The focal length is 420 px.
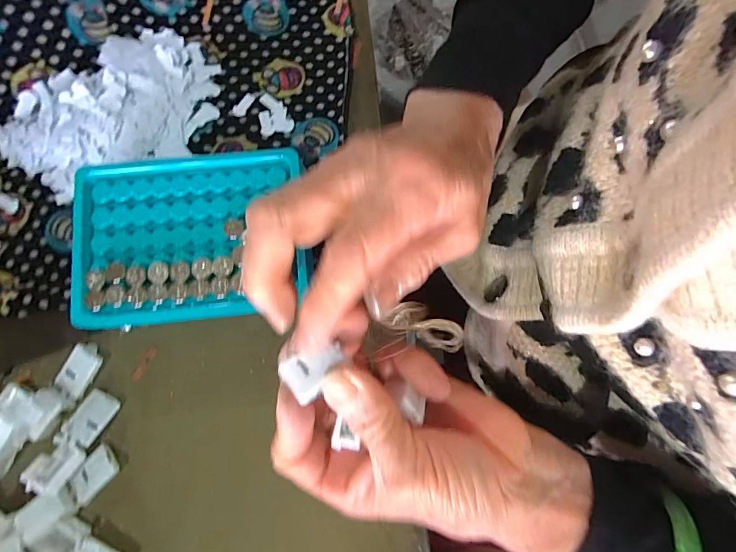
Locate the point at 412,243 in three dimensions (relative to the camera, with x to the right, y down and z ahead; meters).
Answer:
(0.018, -0.013, 0.167)

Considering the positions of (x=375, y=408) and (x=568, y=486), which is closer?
(x=375, y=408)

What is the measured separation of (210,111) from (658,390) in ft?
1.004

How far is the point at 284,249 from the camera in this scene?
160 millimetres

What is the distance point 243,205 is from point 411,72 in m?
0.800

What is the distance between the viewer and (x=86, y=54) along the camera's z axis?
0.286m

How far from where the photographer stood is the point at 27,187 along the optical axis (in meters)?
0.273

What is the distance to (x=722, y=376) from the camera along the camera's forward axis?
139 mm

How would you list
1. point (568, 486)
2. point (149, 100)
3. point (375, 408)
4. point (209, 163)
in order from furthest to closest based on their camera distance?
point (149, 100) → point (209, 163) → point (568, 486) → point (375, 408)

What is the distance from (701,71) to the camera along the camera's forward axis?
14.3cm

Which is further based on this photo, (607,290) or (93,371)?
(93,371)

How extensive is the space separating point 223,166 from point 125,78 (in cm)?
10.1

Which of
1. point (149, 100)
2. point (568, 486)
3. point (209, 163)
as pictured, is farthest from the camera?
point (149, 100)

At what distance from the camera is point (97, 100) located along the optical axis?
27.4cm

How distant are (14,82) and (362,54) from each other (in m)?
0.233

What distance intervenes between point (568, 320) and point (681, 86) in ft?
0.337

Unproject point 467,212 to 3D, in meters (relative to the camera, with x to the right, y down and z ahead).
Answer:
(0.042, -0.027, 0.178)

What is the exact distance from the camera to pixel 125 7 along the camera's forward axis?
28.8cm

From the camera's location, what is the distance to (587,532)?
0.192 meters

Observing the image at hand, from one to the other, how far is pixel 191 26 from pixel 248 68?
0.049 meters

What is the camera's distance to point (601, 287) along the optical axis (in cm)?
18.9

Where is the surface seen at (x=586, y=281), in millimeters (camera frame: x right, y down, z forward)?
(101, 3, 194)

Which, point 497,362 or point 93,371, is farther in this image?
point 497,362
